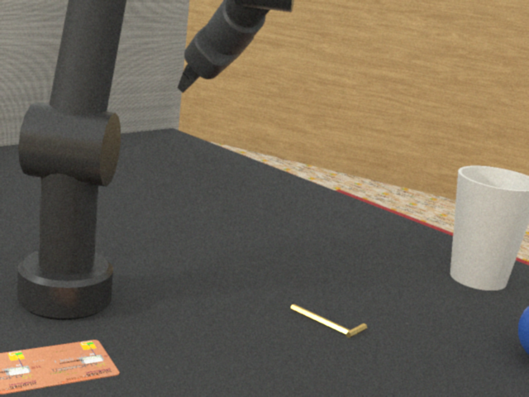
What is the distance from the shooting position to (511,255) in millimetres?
818

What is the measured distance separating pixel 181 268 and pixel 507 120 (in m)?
3.435

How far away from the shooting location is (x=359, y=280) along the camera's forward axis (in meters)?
0.814

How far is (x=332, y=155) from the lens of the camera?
439.6 centimetres

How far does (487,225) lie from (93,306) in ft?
1.271

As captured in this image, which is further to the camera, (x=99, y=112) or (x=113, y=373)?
(x=99, y=112)

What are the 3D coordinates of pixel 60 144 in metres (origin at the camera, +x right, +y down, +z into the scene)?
(-0.156, -0.042, 0.625)

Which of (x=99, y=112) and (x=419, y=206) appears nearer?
(x=99, y=112)

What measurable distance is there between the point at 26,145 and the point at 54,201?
0.050 metres

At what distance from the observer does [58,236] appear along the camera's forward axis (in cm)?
65.5

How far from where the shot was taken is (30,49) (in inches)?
43.31

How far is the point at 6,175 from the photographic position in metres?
0.996

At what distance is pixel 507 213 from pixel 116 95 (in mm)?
651

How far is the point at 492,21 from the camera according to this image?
3.879 meters

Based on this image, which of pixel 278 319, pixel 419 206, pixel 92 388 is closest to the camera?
pixel 92 388

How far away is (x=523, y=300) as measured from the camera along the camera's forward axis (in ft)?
2.673

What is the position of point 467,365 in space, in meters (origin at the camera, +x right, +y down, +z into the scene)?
(0.167, 0.138, 0.671)
